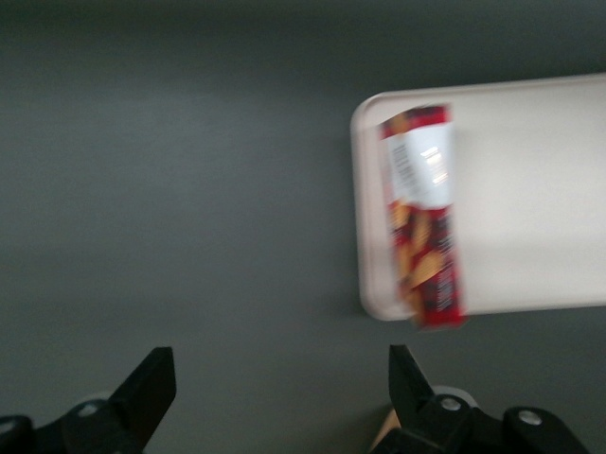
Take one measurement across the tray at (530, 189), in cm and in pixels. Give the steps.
True size ≈ 27.1 cm
Edges: (476, 85), (491, 311)
Size in pixels = √((491 - 476)² + (311 - 85)²) = 226 px
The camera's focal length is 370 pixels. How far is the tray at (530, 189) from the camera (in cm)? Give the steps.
Depth = focal length × true size / size in pixels = 370 × 27.1 / 226 = 44.4 cm
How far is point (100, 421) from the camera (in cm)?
9.7
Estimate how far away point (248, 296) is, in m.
0.46
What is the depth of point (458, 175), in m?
0.43
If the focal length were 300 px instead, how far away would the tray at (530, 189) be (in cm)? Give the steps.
Depth = focal length × true size / size in pixels = 300 × 27.1 / 226 = 36.0 cm
